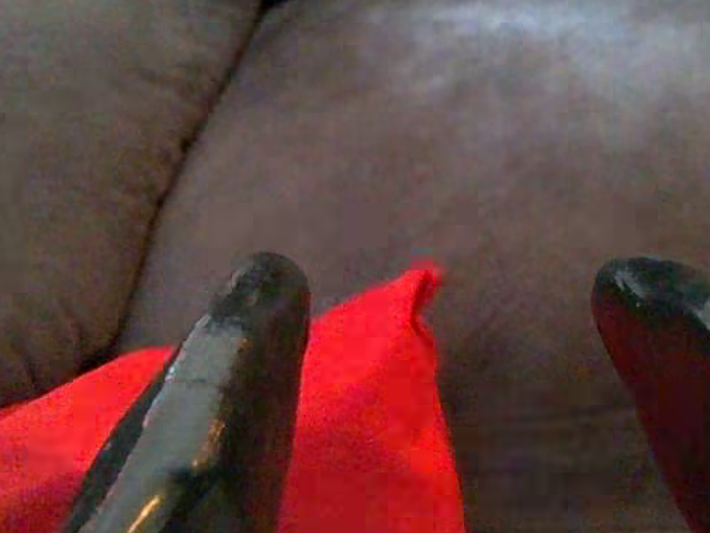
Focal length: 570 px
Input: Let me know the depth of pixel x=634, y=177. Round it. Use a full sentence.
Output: From where the picture was taken, pixel x=634, y=177 is about 12in away.
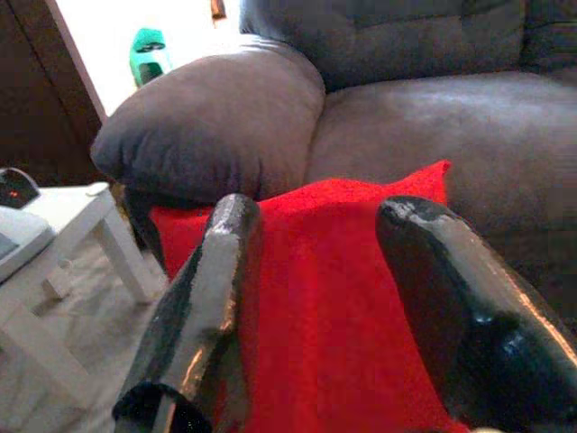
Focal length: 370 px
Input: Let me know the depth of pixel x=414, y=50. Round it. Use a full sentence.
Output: From where the picture was taken, pixel x=414, y=50 is about 32in away.
